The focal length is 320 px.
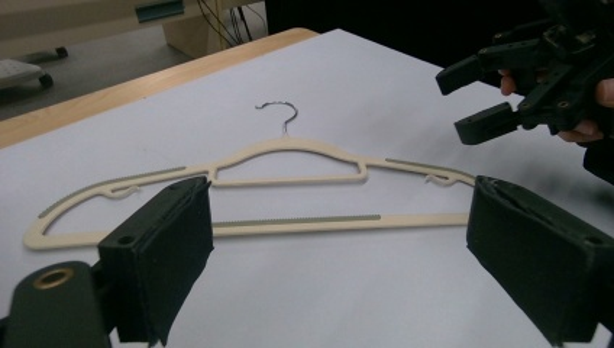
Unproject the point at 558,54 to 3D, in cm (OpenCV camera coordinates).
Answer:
(19.3, -9.2, 24.0)

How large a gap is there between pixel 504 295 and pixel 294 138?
239 millimetres

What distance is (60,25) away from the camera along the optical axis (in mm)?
1124

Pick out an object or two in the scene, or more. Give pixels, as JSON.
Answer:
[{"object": "hanger", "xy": [290, 221]}]

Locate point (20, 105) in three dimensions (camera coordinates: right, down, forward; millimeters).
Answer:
(-1296, -312, 1411)

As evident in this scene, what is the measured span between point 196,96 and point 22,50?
3.718 feet

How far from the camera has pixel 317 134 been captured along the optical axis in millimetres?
366

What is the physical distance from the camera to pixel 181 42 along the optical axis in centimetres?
184.1

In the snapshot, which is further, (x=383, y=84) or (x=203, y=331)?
(x=383, y=84)

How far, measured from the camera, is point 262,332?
0.672 ft

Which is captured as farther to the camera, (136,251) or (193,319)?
(193,319)

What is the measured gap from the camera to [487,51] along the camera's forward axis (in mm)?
286

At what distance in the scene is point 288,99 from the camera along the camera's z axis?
41.6cm

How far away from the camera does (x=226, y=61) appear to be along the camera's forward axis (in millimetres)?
532

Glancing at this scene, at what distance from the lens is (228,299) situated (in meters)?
0.22

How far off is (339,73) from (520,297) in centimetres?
44.4

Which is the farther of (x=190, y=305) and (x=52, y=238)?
(x=52, y=238)
